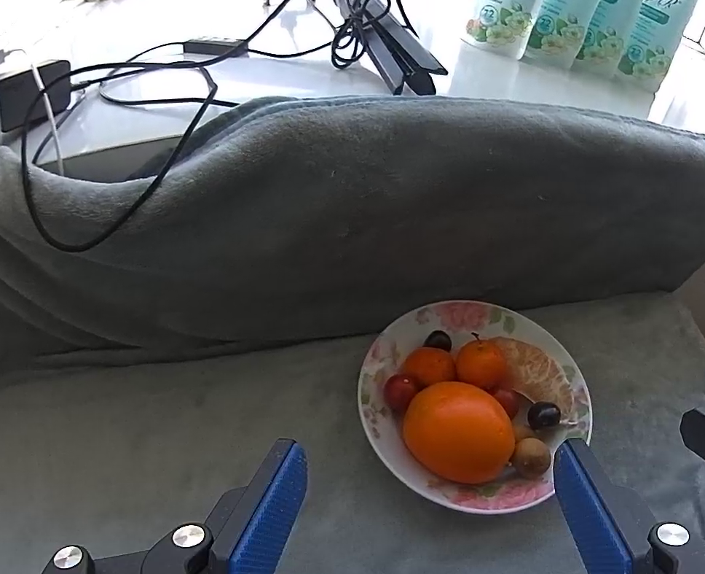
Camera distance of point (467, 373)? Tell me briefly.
Maybe 30.2 cm.
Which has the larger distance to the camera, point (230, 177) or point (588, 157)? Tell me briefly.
Point (588, 157), by depth.
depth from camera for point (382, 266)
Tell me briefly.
Approximately 32.3 cm.
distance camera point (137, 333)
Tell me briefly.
Looks like 33.1 cm.
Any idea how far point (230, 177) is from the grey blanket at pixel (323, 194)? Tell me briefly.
It's about 5.5 cm.
